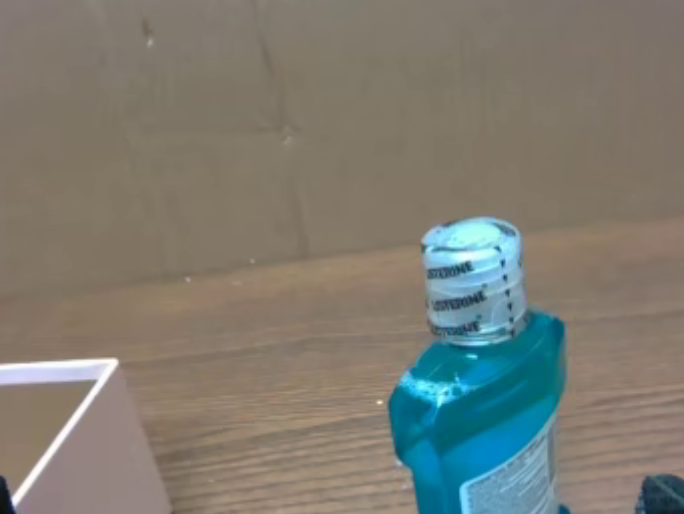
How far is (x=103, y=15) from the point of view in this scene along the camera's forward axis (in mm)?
557

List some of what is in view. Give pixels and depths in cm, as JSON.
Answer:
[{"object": "cardboard wall", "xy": [319, 77], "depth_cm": 57.1}]

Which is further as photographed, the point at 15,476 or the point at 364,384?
the point at 364,384

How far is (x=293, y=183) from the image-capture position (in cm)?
61.2

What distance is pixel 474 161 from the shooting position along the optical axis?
0.59m

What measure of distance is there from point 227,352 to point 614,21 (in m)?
0.41

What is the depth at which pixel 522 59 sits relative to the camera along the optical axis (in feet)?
1.82

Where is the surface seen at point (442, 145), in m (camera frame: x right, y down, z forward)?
(0.089, -0.099, 0.589)

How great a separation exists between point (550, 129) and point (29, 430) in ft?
1.54

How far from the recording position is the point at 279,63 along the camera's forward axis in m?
0.57

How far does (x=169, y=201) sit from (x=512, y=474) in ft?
1.58

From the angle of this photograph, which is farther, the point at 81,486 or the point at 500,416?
the point at 81,486

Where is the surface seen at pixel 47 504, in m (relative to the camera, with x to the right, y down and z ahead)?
(-0.116, 0.097, 0.247)

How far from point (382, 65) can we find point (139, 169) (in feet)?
0.81

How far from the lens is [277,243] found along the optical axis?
63.9cm

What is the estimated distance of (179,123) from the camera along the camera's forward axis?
594 mm

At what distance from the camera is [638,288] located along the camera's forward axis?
495 mm

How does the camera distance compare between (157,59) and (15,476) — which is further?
(157,59)
